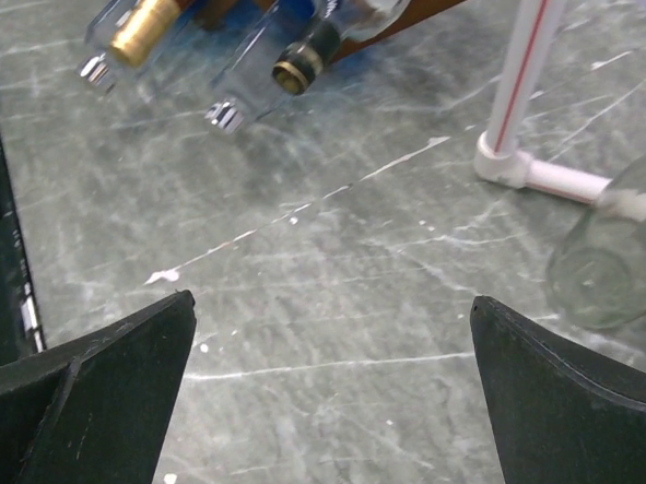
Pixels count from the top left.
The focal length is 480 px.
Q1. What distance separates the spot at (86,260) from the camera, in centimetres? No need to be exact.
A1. about 48 cm

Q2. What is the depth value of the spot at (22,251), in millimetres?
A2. about 491 mm

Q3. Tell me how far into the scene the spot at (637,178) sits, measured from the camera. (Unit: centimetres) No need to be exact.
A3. about 28 cm

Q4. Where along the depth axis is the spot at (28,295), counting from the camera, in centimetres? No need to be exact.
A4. about 47 cm

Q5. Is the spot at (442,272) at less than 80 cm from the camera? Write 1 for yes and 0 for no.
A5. 1

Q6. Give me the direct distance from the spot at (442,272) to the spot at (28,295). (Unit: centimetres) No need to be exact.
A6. about 39 cm

